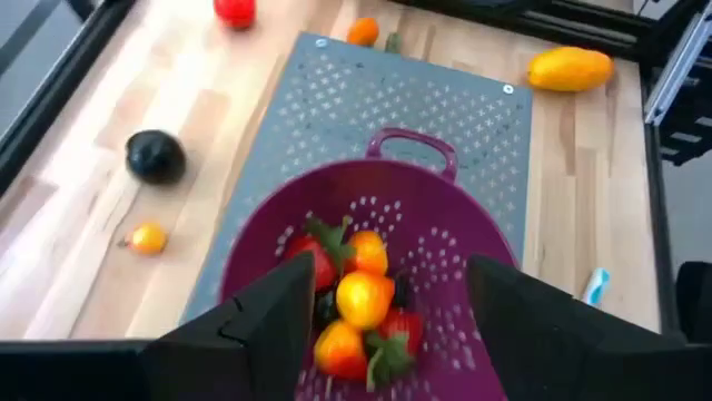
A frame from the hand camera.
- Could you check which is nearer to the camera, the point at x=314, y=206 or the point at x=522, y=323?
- the point at x=522, y=323
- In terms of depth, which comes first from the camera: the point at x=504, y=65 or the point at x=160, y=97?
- the point at x=160, y=97
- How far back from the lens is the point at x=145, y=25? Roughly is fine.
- about 48 cm
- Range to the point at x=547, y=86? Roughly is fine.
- about 48 cm
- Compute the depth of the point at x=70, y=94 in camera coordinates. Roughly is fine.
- about 43 cm
